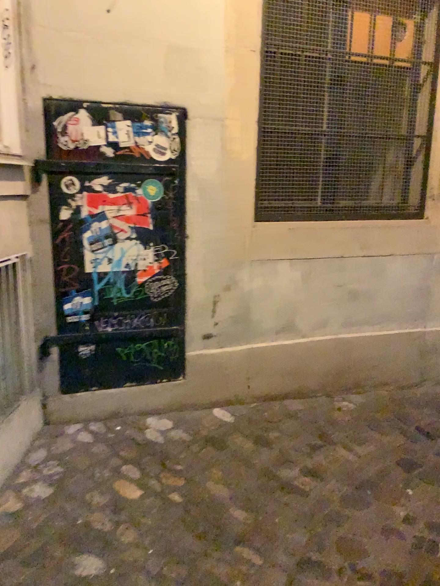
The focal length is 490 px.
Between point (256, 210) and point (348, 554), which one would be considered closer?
point (348, 554)

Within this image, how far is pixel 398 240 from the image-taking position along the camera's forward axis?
8.61 feet

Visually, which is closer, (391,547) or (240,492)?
(391,547)

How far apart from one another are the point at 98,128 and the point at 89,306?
2.51 feet

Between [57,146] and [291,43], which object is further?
[291,43]

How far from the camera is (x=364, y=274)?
262cm

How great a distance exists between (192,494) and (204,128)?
5.01 feet

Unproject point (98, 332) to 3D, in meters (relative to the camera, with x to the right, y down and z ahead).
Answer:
(-0.54, 0.21, 2.19)

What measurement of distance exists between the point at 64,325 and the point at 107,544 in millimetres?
939

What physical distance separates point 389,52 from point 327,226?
1.02 m

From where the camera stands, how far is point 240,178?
2.26 meters

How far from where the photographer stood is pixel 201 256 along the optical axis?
229cm

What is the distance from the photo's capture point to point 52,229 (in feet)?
6.71

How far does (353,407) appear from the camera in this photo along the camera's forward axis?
2.53 m

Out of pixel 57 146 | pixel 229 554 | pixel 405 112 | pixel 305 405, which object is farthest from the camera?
pixel 405 112

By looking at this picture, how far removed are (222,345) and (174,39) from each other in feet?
4.60

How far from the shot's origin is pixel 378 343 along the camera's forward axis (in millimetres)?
2723

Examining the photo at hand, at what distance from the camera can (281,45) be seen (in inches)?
89.6

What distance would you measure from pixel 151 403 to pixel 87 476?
1.77ft

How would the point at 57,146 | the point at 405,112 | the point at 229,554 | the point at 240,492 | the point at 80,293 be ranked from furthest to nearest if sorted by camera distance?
the point at 405,112
the point at 80,293
the point at 57,146
the point at 240,492
the point at 229,554

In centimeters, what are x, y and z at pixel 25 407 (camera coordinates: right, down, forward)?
(-79, 49, 198)

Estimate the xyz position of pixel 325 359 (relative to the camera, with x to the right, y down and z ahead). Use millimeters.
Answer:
(574, 393, 2619)

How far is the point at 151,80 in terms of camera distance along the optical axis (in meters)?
2.05
